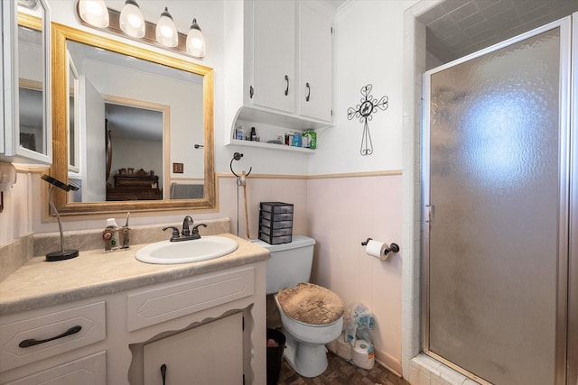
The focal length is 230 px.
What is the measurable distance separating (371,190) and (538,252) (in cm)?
84

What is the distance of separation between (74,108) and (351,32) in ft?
6.11

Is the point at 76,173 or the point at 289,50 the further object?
the point at 289,50

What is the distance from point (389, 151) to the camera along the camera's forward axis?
149 centimetres

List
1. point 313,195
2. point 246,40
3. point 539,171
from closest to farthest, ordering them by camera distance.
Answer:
point 539,171 < point 246,40 < point 313,195

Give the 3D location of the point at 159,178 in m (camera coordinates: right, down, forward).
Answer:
(-0.82, -0.09, 1.43)

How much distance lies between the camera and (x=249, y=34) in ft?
4.77

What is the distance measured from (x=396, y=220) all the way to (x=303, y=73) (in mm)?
1244

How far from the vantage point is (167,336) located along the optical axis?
97cm

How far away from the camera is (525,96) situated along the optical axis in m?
1.04

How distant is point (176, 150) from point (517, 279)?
6.56 feet

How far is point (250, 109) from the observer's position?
153cm

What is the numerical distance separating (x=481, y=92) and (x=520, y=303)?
106cm

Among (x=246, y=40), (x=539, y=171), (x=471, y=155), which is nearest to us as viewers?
(x=539, y=171)

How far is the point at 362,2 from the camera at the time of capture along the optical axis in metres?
1.62

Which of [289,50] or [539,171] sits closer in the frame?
[539,171]

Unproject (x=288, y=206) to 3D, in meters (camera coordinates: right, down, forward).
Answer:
(0.00, 0.11, 1.75)

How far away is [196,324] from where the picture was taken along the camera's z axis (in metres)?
1.03

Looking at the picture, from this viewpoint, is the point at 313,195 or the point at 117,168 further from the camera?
the point at 313,195

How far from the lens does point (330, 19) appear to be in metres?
1.80

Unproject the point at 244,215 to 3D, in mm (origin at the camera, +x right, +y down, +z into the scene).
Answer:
(-348, 183, 1751)

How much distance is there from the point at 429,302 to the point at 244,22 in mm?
2088

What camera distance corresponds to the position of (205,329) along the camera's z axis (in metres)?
1.05
